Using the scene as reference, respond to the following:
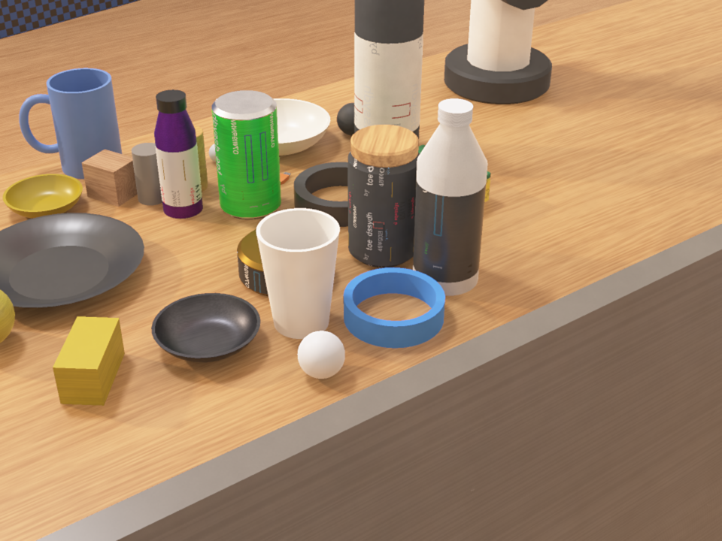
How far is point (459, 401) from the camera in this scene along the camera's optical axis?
1.763 ft

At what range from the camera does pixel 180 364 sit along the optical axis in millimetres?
860

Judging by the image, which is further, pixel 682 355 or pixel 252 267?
pixel 252 267

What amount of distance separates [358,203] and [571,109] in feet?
1.52

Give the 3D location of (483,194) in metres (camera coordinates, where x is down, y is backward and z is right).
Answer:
(-0.069, -0.908, 0.111)

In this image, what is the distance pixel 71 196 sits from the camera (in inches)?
42.81

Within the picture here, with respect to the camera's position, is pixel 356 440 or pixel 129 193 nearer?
pixel 356 440

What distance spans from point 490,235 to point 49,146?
509 millimetres

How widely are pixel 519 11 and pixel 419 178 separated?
18.32 inches

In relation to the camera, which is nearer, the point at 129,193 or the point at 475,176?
the point at 475,176

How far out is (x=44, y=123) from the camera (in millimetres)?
3386

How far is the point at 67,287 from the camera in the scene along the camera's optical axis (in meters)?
0.95

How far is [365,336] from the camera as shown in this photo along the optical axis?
2.900ft

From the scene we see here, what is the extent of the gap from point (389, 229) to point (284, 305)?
0.14 meters

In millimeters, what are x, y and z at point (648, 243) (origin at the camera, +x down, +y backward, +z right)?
(-28, -1026, 294)

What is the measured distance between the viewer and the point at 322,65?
3.81 metres

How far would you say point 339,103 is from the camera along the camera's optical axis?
1.31m
